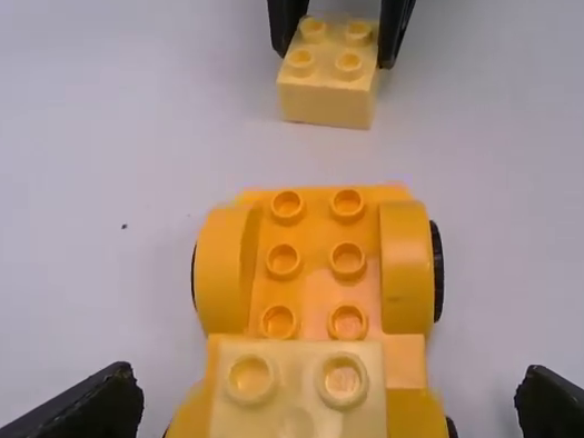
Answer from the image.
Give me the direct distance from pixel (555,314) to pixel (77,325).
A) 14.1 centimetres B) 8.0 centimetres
A
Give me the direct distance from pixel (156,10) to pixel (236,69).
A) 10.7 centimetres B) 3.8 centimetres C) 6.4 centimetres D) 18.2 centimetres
C
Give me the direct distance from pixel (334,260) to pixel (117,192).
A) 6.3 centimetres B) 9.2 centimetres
B
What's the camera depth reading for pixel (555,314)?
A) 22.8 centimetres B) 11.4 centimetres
B
